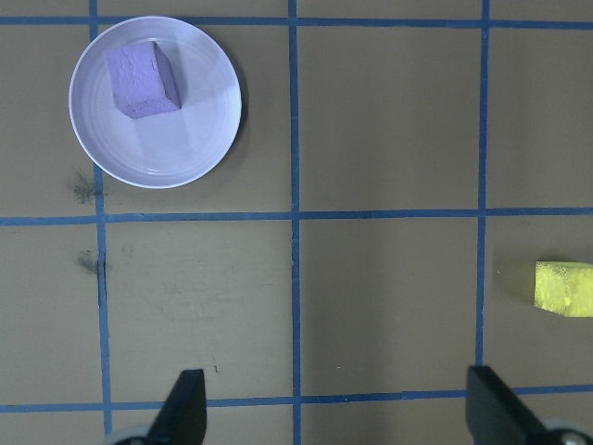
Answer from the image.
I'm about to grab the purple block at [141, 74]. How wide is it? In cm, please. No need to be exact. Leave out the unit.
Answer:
7
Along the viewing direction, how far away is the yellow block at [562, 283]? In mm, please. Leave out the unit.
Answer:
504
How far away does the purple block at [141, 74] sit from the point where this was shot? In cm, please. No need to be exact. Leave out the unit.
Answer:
46
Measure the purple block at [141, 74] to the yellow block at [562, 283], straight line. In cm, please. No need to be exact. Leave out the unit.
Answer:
54
